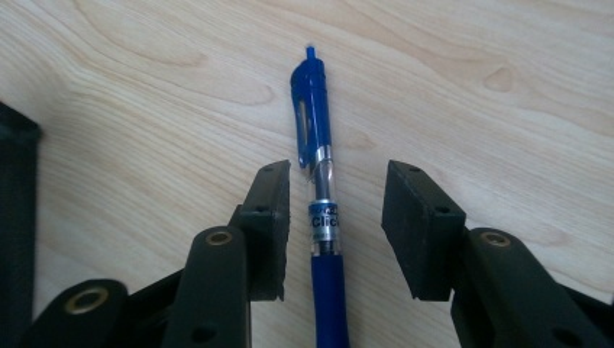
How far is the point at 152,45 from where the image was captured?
16.1 cm

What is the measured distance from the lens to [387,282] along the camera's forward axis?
0.12m

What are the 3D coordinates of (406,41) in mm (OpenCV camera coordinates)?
(50, -66, 156)

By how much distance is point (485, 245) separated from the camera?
67 mm

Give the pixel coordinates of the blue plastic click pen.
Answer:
(319, 193)

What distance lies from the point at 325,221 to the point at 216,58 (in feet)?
0.33

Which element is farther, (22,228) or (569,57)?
(569,57)

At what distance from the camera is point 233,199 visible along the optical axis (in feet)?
0.43

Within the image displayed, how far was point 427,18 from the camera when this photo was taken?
0.16m

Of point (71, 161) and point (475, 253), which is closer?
point (475, 253)

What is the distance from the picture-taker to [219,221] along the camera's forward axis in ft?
0.43

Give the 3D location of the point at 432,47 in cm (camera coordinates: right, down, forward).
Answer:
(6.2, -6.2, 15.5)

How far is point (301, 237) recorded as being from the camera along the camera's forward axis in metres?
0.13

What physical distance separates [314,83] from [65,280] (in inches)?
5.10

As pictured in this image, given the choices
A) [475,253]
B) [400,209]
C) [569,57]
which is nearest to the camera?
[475,253]

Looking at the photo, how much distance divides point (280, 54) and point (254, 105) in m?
0.03

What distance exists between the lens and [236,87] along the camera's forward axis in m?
0.15

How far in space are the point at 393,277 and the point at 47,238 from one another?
14.2 cm
